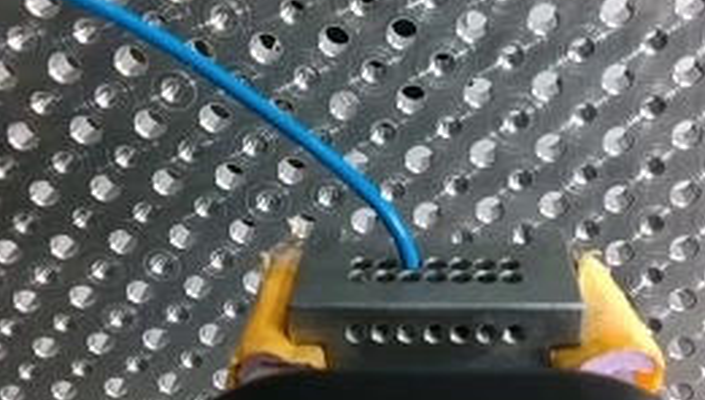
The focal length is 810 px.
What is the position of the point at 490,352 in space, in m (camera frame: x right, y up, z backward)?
(0.021, -0.024, -0.126)

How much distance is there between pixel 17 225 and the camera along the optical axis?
27.8cm

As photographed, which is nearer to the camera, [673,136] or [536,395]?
[536,395]

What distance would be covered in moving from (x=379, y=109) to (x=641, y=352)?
0.14 metres

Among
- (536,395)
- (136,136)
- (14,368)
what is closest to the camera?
(536,395)

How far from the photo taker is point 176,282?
0.28 meters

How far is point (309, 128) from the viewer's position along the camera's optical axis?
0.25 meters

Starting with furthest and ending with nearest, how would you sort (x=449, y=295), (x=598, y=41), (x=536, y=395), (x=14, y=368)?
(x=14, y=368)
(x=598, y=41)
(x=449, y=295)
(x=536, y=395)

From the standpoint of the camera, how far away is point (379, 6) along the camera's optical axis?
0.748 ft

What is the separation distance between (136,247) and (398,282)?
0.551 ft

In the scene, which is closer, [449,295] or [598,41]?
[449,295]

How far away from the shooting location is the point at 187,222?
0.27m

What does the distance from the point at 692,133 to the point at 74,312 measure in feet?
0.70

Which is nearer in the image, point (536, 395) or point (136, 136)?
point (536, 395)

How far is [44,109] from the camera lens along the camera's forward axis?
0.26m

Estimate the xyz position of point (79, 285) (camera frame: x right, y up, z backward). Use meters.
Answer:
(-0.092, -0.029, -0.287)

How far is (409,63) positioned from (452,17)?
1.8cm

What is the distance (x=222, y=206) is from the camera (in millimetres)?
266

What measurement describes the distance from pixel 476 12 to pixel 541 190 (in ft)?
0.20

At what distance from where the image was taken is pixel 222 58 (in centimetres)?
24.1

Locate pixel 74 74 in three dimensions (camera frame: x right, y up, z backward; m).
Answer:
(-0.083, 0.038, -0.251)

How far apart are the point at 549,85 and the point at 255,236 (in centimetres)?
10.7

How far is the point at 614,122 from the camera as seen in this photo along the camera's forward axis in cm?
23.7
